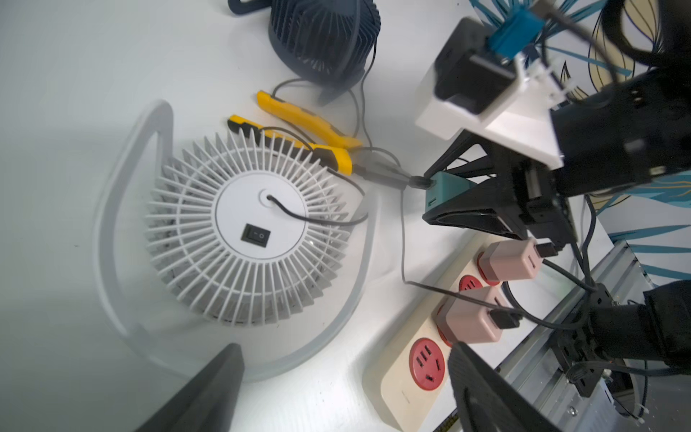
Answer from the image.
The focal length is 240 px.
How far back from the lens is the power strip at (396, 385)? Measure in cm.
Approximately 19.0 cm.
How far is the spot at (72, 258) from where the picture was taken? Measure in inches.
About 6.2 in from the camera.
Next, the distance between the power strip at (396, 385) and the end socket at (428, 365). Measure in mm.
approx 34 mm
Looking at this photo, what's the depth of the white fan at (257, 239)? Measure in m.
Estimated at 0.147 m.
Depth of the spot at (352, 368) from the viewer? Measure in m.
0.207 m.
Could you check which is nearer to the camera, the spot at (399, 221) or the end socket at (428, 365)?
That would be the end socket at (428, 365).
